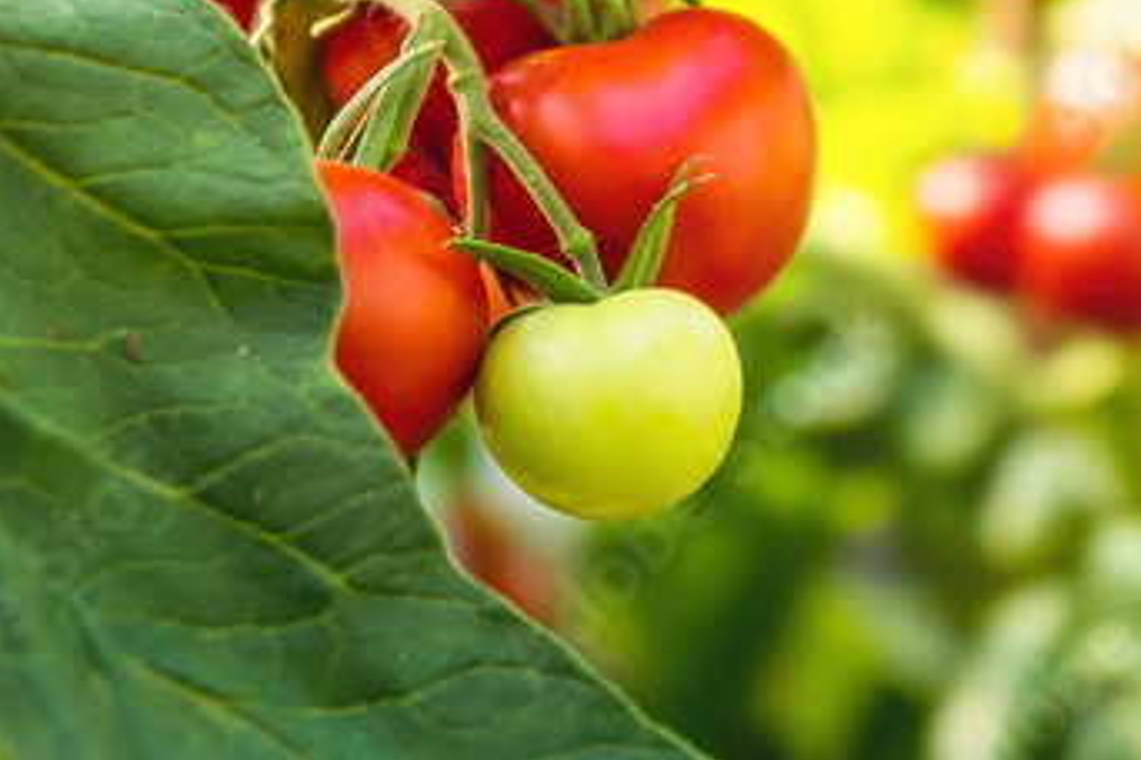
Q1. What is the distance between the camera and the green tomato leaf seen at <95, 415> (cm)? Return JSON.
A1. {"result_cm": 34.6}

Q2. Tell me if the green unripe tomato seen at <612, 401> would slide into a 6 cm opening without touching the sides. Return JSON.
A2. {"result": true}

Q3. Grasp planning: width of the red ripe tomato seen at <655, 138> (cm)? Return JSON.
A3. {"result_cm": 4.6}

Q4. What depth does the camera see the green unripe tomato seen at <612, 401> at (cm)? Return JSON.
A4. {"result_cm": 40.5}

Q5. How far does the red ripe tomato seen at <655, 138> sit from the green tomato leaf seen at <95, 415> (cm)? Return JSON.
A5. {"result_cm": 10.8}

